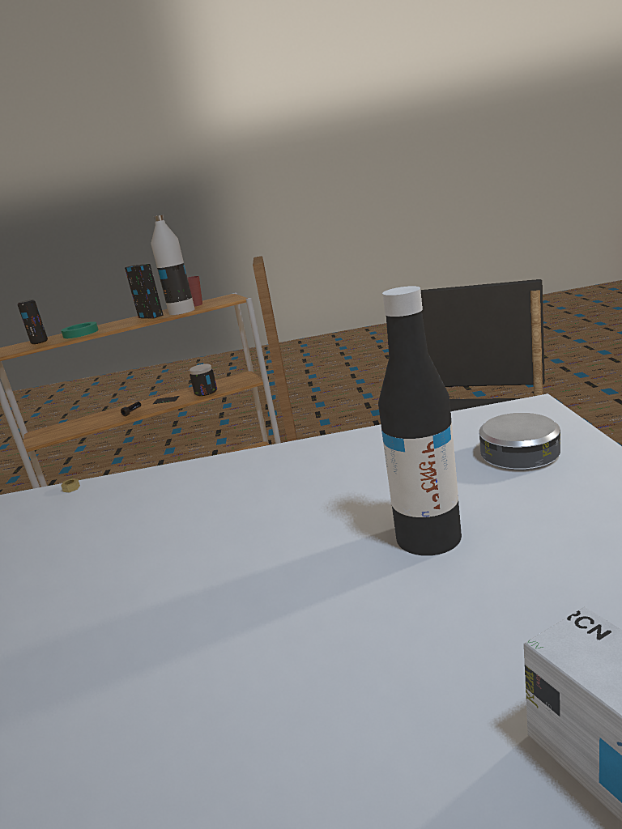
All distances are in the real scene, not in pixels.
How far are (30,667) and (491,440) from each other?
0.486 metres

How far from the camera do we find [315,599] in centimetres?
50.2

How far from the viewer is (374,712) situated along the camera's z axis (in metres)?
0.388

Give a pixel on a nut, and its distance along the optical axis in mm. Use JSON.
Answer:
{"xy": [70, 485], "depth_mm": 781}

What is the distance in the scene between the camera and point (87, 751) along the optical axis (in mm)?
396

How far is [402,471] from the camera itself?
1.665 ft

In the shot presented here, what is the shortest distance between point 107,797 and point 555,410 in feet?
2.105

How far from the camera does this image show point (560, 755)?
0.331 m

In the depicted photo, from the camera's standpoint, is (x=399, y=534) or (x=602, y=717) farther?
(x=399, y=534)

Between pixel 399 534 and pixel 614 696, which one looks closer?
pixel 614 696

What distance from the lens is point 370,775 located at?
347 millimetres

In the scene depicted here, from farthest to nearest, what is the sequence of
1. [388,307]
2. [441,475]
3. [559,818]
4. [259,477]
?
[259,477] > [441,475] > [388,307] > [559,818]

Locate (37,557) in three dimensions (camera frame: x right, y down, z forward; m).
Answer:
(-0.293, 0.153, 0.642)

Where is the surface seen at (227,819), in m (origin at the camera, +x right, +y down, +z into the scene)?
(-0.047, 0.228, 0.337)

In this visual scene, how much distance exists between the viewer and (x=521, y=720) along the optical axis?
0.365m

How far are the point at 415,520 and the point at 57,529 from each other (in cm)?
42.4

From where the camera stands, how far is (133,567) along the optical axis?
592mm

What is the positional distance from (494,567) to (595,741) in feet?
0.674
